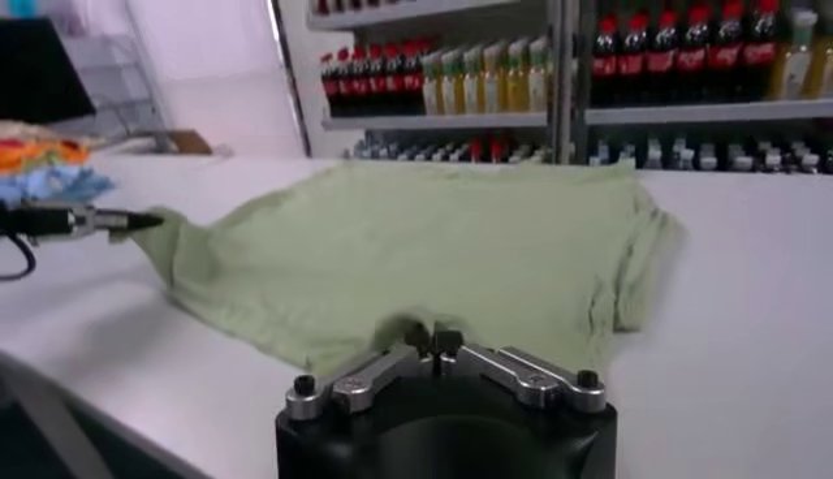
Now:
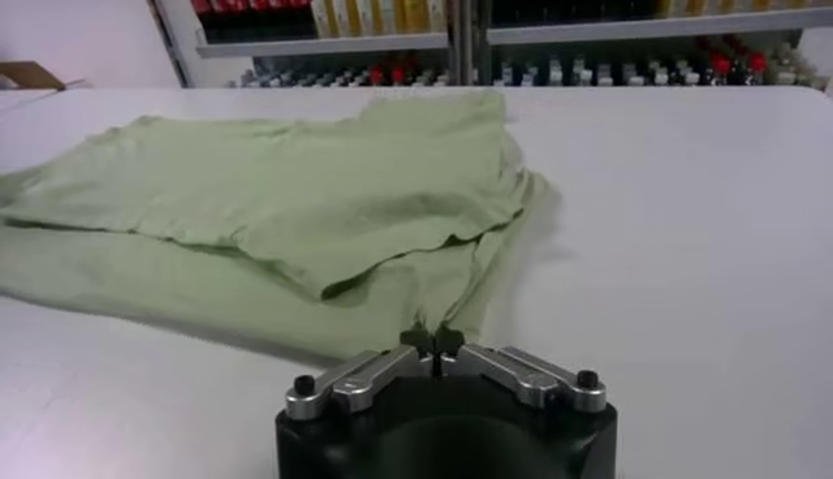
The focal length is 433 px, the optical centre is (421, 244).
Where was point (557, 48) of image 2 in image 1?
[656, 128]
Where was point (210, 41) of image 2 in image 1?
[333, 116]
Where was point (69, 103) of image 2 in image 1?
[232, 169]
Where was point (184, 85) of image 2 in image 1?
[308, 152]
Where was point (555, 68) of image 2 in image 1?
[653, 147]
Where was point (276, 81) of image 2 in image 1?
[385, 150]
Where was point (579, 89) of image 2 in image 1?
[682, 171]
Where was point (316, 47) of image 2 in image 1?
[424, 123]
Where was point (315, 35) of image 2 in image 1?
[424, 113]
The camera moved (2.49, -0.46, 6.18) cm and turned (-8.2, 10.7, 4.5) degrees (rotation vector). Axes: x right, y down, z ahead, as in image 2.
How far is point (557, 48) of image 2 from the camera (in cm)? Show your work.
Match in image 1: (656, 128)
Lens distortion: small
Corrected for the turn = (656, 128) rotated by (8.2, -10.7, -4.5) degrees = (557, 56)
Parallax in y = 56 - 48 = 8 px, too small to triangulate
Depth: about 136.1 cm
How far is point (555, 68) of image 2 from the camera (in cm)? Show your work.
Match in image 1: (653, 147)
Lens distortion: small
Corrected for the turn = (653, 147) rotated by (8.2, -10.7, -4.5) degrees = (555, 75)
Parallax in y = 75 - 68 = 7 px, too small to triangulate
Depth: about 125.6 cm
